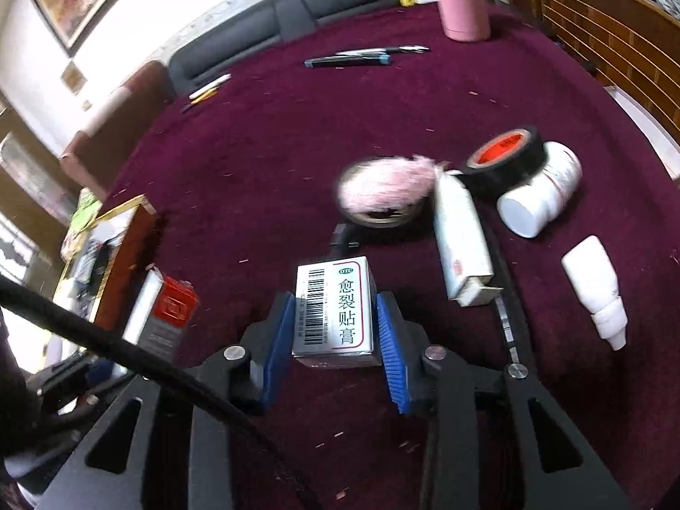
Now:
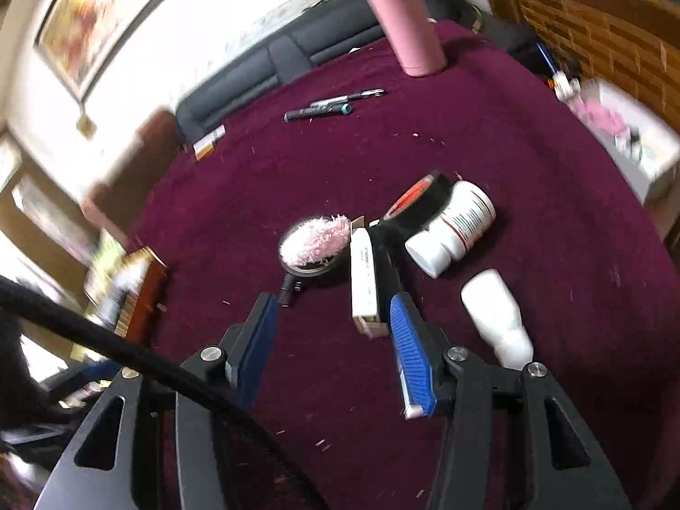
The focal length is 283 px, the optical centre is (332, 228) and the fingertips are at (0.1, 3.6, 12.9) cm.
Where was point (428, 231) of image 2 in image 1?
[530, 185]
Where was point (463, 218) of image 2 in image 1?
[562, 177]
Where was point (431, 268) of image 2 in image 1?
[531, 224]
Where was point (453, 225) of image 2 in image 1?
[556, 182]
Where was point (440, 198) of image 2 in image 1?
[538, 154]
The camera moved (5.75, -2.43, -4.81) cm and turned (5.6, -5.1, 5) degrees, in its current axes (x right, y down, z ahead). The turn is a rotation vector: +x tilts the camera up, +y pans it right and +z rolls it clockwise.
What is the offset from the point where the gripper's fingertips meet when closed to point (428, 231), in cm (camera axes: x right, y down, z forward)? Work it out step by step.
Same point in image 1: (530, 185)
Lens distortion: too large to triangulate
Estimated depth ≈ 17.0 cm
Right of the camera ≈ 6.0 cm
Down from the camera ≈ 0.1 cm
Offset = (right, down, depth) − fingertips = (6.0, 0.1, 17.0) − (0.1, 3.6, 12.9) = (5.9, -3.5, 4.1) cm
If I closed now, would that point be between the fingertips? no
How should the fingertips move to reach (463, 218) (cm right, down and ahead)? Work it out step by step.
Same point in image 1: (562, 177)
Lens distortion: too large to triangulate
Estimated depth ≈ 16.0 cm
Right of the camera ≈ 8.0 cm
Down from the camera ≈ -0.6 cm
Offset = (right, down, depth) − fingertips = (8.0, -0.6, 16.0) − (0.1, 3.6, 12.9) = (7.9, -4.2, 3.1) cm
If I closed now, would that point be between the fingertips? no
